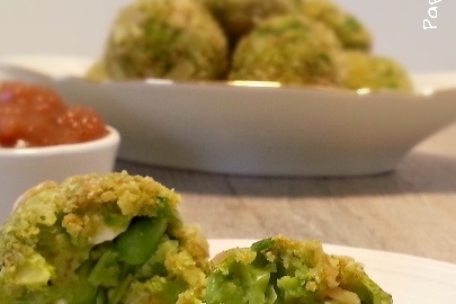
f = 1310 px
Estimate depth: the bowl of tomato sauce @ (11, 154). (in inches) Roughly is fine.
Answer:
Roughly 15 inches
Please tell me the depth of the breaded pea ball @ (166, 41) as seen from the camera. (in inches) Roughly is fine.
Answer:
Roughly 19 inches
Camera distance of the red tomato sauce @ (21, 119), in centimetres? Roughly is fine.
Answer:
Roughly 41 centimetres
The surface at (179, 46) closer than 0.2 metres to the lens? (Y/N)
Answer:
N
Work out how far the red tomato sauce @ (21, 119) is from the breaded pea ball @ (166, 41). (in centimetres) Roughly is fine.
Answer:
Roughly 9 centimetres
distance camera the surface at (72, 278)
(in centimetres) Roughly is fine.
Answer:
Roughly 30 centimetres
